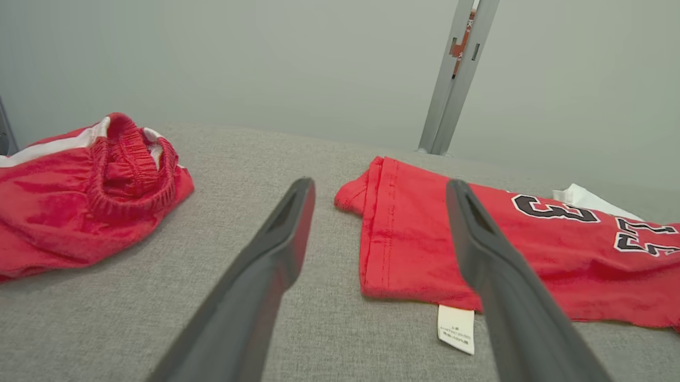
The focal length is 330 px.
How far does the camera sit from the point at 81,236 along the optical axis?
22.7cm

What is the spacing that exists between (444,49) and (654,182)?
69.8 centimetres

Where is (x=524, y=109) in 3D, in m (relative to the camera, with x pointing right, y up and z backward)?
(0.424, 0.186, -0.714)

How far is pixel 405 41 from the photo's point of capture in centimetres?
65.4

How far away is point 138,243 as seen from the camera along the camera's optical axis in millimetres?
261

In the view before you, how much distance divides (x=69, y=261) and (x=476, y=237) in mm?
259

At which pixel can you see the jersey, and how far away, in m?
(545, 257), 0.264 m

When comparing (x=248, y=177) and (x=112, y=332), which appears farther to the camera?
(x=248, y=177)

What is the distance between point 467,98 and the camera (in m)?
0.71

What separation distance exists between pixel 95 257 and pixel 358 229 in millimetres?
191

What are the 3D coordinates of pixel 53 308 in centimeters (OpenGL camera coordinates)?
(-17.5, -7.2, -21.4)

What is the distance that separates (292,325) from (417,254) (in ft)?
0.37

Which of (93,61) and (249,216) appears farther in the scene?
(93,61)

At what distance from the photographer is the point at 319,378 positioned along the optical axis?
19.8 cm

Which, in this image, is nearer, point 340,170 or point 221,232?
point 221,232

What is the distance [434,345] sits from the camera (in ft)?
0.72

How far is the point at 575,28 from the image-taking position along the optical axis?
61.4 centimetres

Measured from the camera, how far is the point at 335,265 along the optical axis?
26.3 cm
